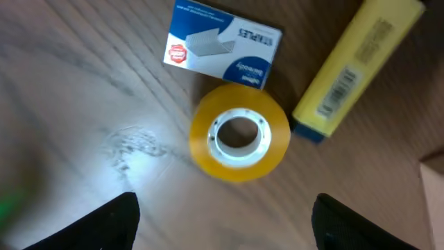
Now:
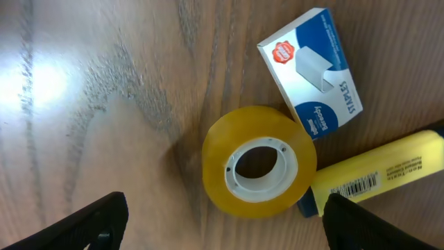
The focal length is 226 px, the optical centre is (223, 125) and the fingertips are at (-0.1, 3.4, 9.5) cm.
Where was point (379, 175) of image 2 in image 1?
[351, 66]
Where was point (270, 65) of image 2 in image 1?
[181, 67]
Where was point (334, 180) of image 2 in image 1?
[313, 101]
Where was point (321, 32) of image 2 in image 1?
[189, 16]
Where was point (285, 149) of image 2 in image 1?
[248, 111]
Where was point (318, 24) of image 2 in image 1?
[181, 13]
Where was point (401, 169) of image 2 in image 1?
[369, 44]
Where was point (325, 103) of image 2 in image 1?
[240, 57]
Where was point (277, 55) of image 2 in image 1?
[176, 58]
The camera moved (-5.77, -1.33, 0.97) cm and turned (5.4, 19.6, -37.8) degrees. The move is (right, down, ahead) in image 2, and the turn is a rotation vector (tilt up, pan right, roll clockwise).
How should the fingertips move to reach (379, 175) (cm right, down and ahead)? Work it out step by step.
In image 1: (351, 66)
Lens distortion: small
With the camera's turn undone = (351, 66) rotated by (-5.4, -19.6, 37.8) degrees = (268, 149)
Disparity in x = 268 - 379 = -111 px
Pixels from centre = 268 - 223 = 45 px
Depth = (focal length × move right - pixels from centre × move ahead) / disparity = (226 × (-5.77) - 45 × 0.97) / (-111) = (-1304.02 - 43.65) / (-111) = -1347.67 / (-111) = 12.1 cm
Right of the camera = (x - centre x) × depth / focal length = (379 - 223) × 12.1 / 226 = 8.4 cm
Down from the camera = (y - centre y) × depth / focal length = (175 - 125) × 12.1 / 226 = 2.7 cm
Offset = (right, down, depth) - fingertips = (8.4, 2.7, 12.1) - (-0.1, 3.4, 9.5) = (8.5, -0.7, 2.6) cm
Between the fingers? no
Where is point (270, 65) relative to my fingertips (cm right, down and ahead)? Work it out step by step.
In image 1: (181, 67)
Lens distortion: small
With the camera's turn undone = (181, 67) rotated by (-5.4, -19.6, 37.8) degrees = (144, 43)
Disparity in x = 144 - 270 = -126 px
Pixels from centre = 144 - 223 = -79 px
Depth = (focal length × move right - pixels from centre × move ahead) / disparity = (226 × (-5.77) - (-79) × 0.97) / (-126) = (-1304.02 - (-76.63)) / (-126) = -1227.39 / (-126) = 9.7 cm
Right of the camera = (x - centre x) × depth / focal length = (270 - 223) × 9.7 / 226 = 2.0 cm
Down from the camera = (y - centre y) × depth / focal length = (65 - 125) × 9.7 / 226 = -2.6 cm
Offset = (right, down, depth) - fingertips = (2.0, -2.6, 9.7) - (-0.1, 3.4, 9.5) = (2.1, -6.0, 0.2) cm
Between the fingers? no
